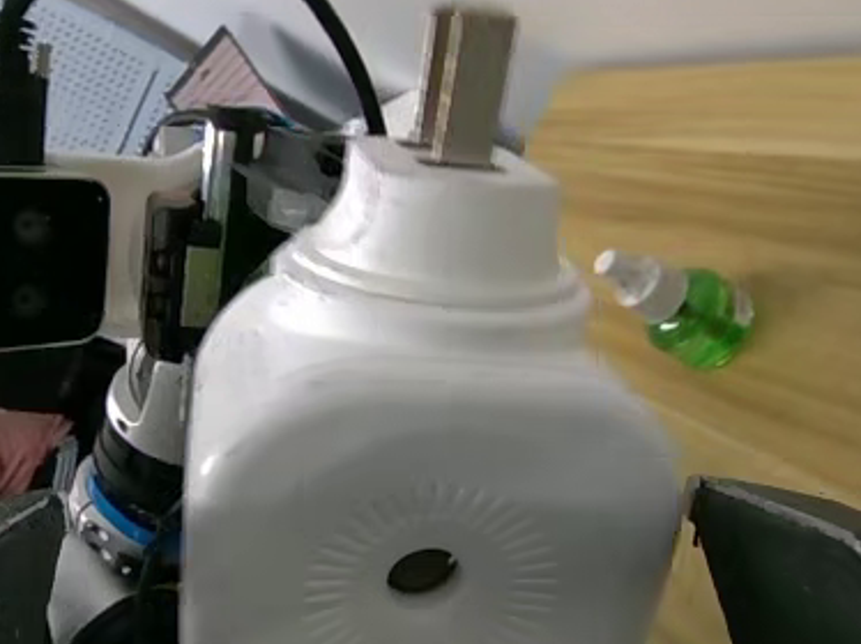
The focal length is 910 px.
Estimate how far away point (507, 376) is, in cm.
8.8
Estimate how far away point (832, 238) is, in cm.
42.4
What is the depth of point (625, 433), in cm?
9.1
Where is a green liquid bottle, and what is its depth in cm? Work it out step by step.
Pixel: (701, 316)
Edge pixels: (596, 259), (743, 342)
Span in the image = sqrt((743 - 596)^2 + (342 - 259)^2) = 169 px
Physical span ≈ 8.3 cm
Distance from the camera = focal length * physical span / span in the image = 910 * 8.3 / 169 = 44.7 cm
